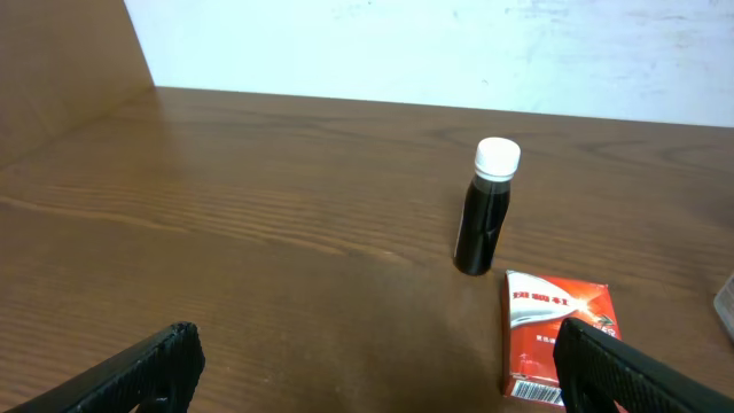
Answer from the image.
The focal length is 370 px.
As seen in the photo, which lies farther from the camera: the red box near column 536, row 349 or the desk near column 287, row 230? The desk
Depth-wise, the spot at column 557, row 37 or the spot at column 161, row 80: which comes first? The spot at column 557, row 37
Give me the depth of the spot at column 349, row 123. 547 millimetres
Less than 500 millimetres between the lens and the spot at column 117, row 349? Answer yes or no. Yes
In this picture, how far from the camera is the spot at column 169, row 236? 358 millimetres
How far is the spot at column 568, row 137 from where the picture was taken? 505 millimetres
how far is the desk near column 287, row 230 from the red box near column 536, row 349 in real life 238 millimetres
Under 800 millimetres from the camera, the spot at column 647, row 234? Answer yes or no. Yes
